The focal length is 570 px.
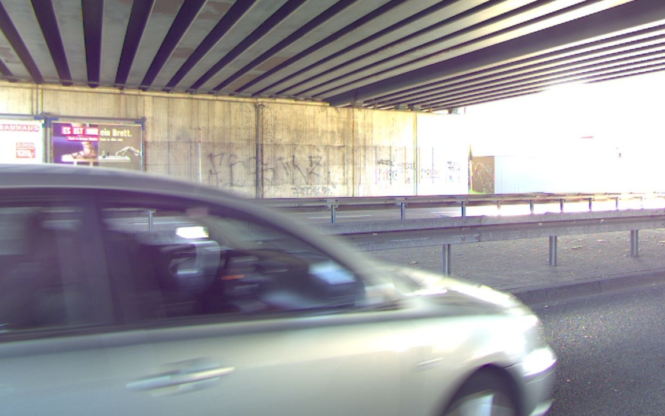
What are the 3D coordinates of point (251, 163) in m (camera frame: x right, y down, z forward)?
(-3.90, -2.08, 27.36)

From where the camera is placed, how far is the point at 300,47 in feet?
64.2

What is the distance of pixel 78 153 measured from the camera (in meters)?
23.2

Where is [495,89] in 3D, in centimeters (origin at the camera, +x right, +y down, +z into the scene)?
(845, -588, 2929)

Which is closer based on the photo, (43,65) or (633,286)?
(633,286)

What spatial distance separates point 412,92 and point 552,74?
7396 millimetres

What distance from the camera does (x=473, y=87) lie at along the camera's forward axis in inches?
1092

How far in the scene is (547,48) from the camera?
19.1 meters

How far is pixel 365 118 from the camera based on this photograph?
100 feet

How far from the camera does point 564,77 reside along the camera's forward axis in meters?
24.9

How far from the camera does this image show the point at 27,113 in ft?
72.7

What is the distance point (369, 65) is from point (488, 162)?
710 inches

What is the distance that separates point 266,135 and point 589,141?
57065 millimetres

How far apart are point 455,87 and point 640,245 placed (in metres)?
18.6

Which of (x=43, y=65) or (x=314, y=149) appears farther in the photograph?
(x=314, y=149)

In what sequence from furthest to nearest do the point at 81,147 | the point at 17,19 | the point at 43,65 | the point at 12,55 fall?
1. the point at 81,147
2. the point at 43,65
3. the point at 12,55
4. the point at 17,19

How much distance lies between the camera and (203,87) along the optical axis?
26306 millimetres

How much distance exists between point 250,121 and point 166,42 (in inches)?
272

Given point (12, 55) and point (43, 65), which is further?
point (43, 65)

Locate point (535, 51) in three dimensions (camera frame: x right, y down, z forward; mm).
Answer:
(7077, -5256, 19693)

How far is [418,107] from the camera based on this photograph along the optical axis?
32.5m

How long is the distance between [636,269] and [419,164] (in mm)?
25200

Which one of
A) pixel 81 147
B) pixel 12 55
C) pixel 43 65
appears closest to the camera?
pixel 12 55
